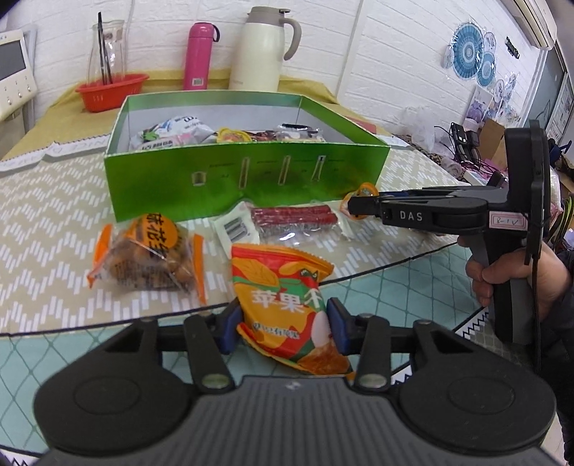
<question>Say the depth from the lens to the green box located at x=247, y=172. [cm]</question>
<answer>21.2</answer>
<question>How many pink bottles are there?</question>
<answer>Just one.</answer>
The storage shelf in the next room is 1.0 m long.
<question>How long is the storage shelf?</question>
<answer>The storage shelf is 1.0 m long.</answer>
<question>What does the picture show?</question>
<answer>A black gripper is at an orange and red packet on a striped tablecloth, with other packets, a green box and a second, hand-held gripper nearby.</answer>
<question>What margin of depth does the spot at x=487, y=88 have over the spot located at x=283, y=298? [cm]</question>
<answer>90.5</answer>
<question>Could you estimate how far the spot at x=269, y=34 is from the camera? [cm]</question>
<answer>50.6</answer>
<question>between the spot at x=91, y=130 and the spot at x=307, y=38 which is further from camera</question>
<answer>spot at x=307, y=38</answer>
